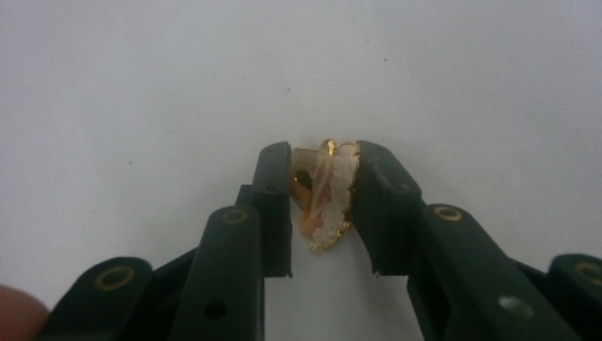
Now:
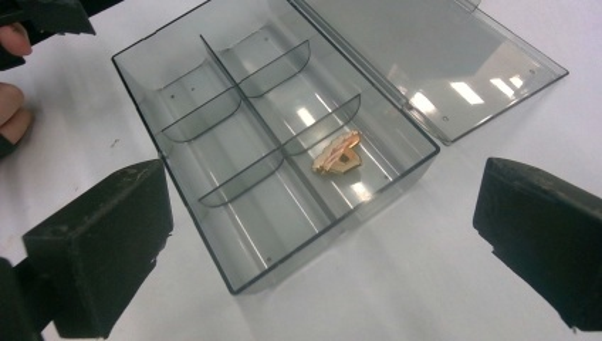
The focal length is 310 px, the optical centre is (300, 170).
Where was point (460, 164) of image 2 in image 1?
out of view
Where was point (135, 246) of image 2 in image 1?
on the gripper
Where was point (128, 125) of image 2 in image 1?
out of view
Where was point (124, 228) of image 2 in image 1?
on the gripper
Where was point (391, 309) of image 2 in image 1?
out of view
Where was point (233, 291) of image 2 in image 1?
out of view
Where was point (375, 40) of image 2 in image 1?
out of view
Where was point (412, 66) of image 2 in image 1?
out of view
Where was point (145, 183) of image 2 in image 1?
on the gripper
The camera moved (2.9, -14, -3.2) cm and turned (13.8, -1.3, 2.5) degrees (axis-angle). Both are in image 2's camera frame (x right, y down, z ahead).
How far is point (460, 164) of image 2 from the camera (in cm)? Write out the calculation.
In image 1: out of view, so can't triangulate
Depth ~ 19.3 cm
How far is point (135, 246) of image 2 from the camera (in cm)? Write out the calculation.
In image 1: it moves with the camera, so can't triangulate
Depth ~ 7.1 cm
